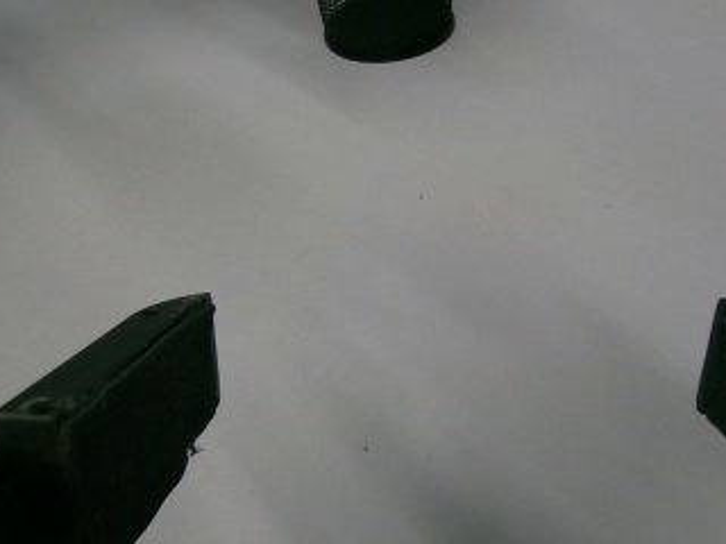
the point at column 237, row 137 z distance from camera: 267 mm
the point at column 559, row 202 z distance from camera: 197 mm
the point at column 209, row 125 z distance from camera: 278 mm
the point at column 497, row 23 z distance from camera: 297 mm
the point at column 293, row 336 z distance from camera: 182 mm
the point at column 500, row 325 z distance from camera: 168 mm
